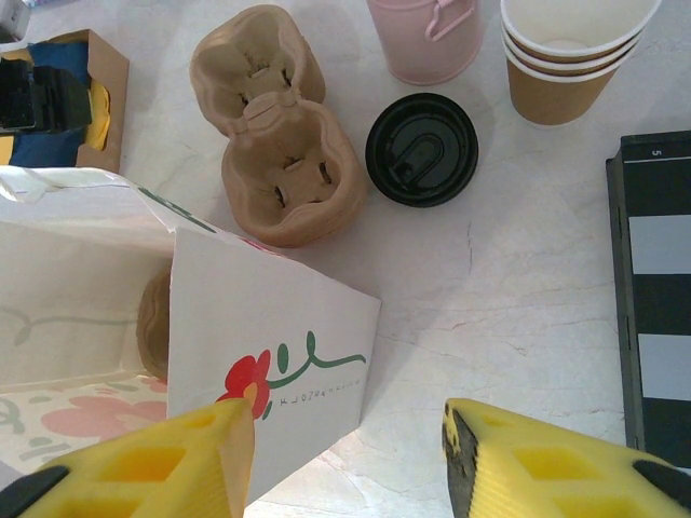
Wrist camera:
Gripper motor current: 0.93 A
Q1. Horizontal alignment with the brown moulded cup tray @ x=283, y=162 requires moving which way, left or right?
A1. left

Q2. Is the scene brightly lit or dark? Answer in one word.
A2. Bright

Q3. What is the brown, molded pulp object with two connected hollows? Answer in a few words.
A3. A cardboard cup carrier

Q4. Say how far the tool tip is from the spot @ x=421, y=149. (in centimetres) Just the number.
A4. 30.3

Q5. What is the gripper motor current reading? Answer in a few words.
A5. 0.93 A

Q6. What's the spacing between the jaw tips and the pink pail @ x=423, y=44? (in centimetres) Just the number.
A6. 33.7

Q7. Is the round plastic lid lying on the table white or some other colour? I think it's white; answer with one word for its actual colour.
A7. Black

